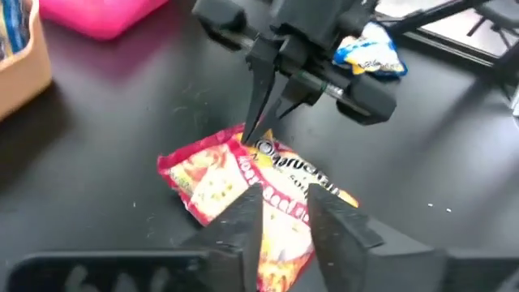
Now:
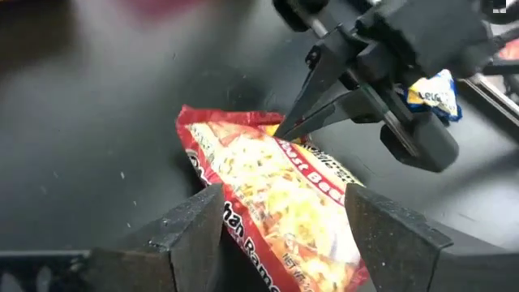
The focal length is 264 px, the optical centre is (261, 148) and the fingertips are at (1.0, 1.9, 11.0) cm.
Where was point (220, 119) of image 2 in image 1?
[193, 152]
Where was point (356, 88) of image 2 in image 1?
[290, 77]
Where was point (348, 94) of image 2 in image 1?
[286, 85]
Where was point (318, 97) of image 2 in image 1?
[267, 95]
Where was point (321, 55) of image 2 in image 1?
[252, 62]
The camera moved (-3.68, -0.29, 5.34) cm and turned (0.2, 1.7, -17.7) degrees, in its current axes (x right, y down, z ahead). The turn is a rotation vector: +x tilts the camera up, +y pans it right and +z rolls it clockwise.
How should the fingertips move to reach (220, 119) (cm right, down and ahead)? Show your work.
Same point in image 1: (193, 152)
Lens distortion: small
Without the rotation = (193, 152) rotated by (-0.2, -1.7, 17.7) degrees = (187, 131)
Disparity in x = 187 − 220 = -33 px
Pixels from centre = 187 − 261 = -74 px
Depth = (focal length × move right − pixels from centre × move ahead) / disparity = (264 × (-3.68) − (-74) × 5.34) / (-33) = (-971.52 − (-395.16)) / (-33) = -576.36 / (-33) = 17.5 cm
Right of the camera = (x − centre x) × depth / focal length = (220 − 261) × 17.5 / 264 = -2.7 cm
Down from the camera = (y − centre y) × depth / focal length = (119 − 148) × 17.5 / 264 = -1.9 cm
Offset = (right, down, depth) − fingertips = (-2.7, -1.9, 17.5) − (1.0, 1.9, 11.0) = (-3.7, -3.8, 6.5) cm
Is that point where the fingertips would close? no
